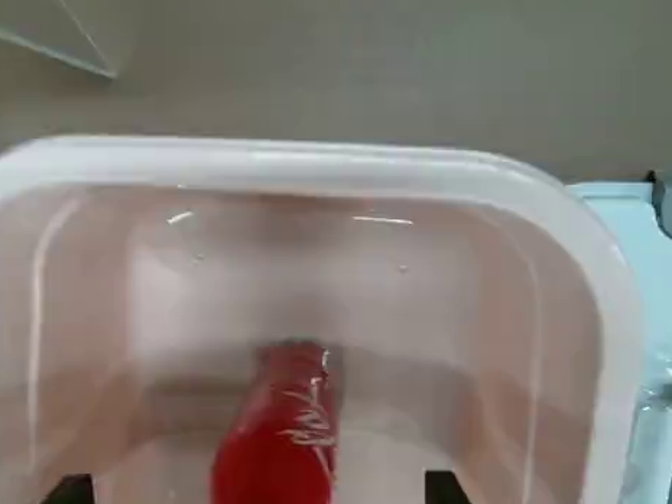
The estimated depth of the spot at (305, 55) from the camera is 302 mm.
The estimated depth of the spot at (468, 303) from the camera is 312 mm.
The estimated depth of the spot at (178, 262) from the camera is 316 mm.
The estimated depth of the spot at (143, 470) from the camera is 334 mm.
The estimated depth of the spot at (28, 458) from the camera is 225 mm.
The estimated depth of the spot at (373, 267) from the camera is 314 mm.
